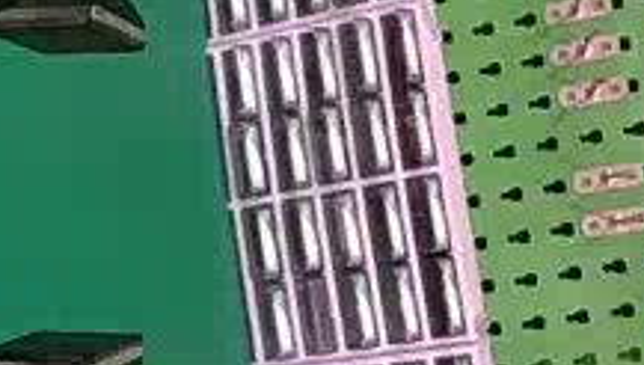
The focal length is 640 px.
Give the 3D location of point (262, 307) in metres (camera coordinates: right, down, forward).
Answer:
(-0.056, 0.123, 0.644)

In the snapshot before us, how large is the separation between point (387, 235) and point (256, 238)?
0.432ft

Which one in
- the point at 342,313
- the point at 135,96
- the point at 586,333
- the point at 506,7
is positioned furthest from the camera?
the point at 506,7

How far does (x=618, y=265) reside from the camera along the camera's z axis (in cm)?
68.4

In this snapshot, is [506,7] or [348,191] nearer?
[348,191]

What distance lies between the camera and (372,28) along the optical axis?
622 millimetres

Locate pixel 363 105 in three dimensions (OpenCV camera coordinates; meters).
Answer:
(0.041, -0.074, 0.619)

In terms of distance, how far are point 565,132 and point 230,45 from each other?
0.38 meters

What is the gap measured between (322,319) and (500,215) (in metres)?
0.25

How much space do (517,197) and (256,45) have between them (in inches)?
13.34

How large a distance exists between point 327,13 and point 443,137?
0.17m

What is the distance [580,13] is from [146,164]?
49.8cm

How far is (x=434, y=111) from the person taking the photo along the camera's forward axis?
610 millimetres

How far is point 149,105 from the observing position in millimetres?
585

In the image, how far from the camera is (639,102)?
68.1 centimetres

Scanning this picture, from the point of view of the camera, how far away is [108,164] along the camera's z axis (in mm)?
529

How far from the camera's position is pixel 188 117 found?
63.1 cm

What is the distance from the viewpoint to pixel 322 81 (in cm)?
64.1

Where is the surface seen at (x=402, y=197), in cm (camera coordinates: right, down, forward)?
(7.7, 1.4, 60.7)

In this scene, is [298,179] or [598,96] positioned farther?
[598,96]

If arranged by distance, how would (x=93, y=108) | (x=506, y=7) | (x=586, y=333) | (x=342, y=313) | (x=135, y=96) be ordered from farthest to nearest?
(x=506, y=7) > (x=586, y=333) > (x=342, y=313) > (x=135, y=96) > (x=93, y=108)

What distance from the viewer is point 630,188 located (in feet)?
2.22

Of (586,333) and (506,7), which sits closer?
(586,333)
